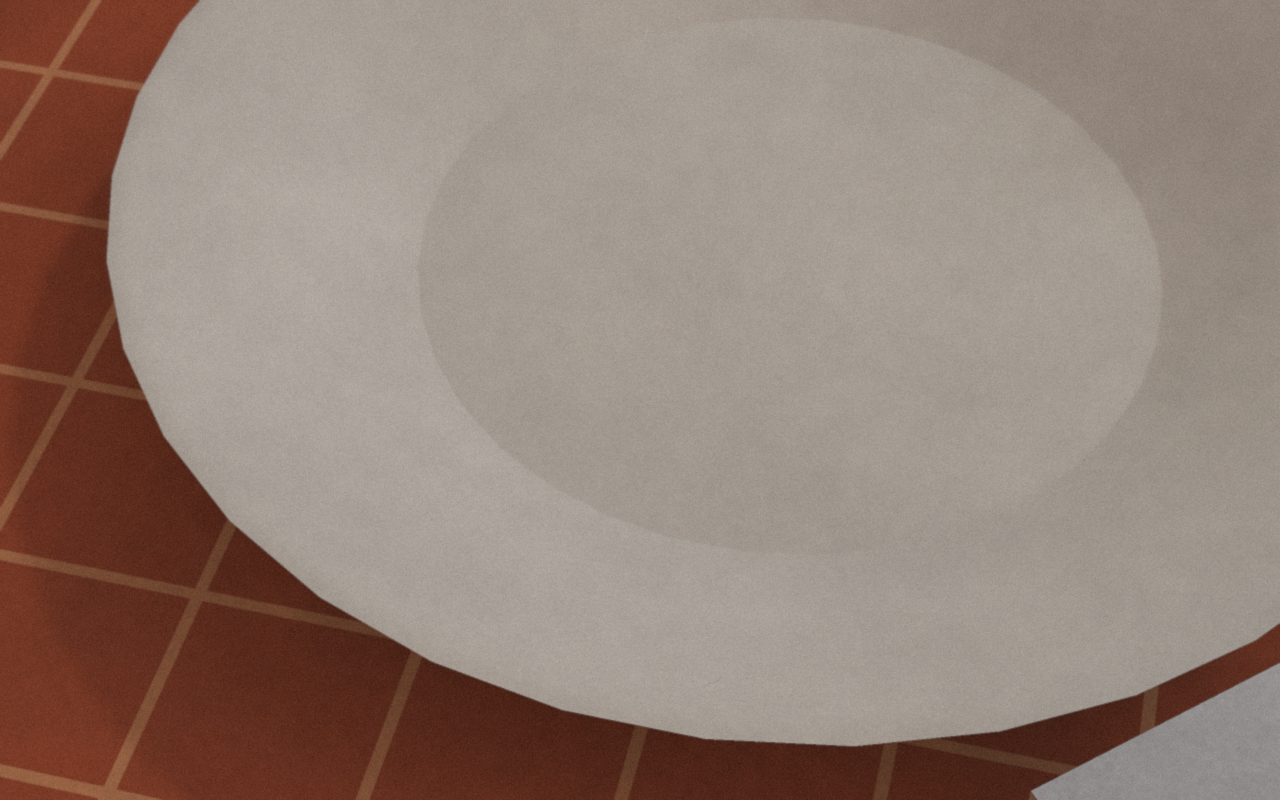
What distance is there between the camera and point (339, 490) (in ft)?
0.959

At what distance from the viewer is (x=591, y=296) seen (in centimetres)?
33.3

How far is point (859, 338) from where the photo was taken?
32.6 centimetres

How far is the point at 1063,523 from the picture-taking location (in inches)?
11.80

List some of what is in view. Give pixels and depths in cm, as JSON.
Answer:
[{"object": "plate", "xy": [732, 341], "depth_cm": 32.6}]

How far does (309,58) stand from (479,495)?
0.088 m

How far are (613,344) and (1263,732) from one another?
0.125 m

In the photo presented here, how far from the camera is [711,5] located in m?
0.375

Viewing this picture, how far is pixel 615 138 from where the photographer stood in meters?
0.355

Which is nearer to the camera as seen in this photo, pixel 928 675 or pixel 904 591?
pixel 928 675

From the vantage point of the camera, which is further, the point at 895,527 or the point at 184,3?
the point at 184,3

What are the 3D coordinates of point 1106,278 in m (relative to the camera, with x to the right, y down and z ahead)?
(0.071, -0.019, 0.334)

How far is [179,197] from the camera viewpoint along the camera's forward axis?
0.323m

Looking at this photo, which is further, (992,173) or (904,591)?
(992,173)

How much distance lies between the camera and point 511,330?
0.328m

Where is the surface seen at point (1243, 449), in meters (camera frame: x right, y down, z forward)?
(0.083, 0.007, 0.302)

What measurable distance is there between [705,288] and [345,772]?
0.095 m

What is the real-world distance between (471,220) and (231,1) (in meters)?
0.052
